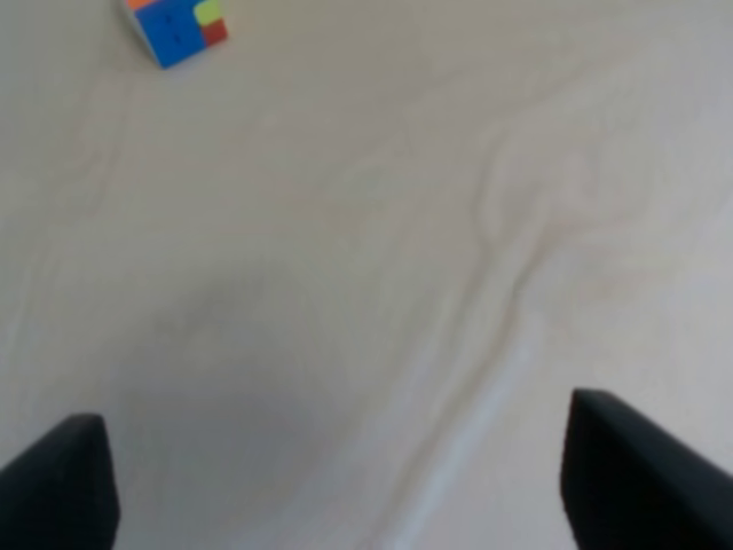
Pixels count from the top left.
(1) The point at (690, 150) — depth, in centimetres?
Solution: 43.4 centimetres
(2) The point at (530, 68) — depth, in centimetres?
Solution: 47.3 centimetres
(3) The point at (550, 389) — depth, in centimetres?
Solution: 37.2 centimetres
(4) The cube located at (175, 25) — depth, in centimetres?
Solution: 47.6 centimetres
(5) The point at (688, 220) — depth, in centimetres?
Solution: 41.2 centimetres
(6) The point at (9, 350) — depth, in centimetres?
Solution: 40.6 centimetres
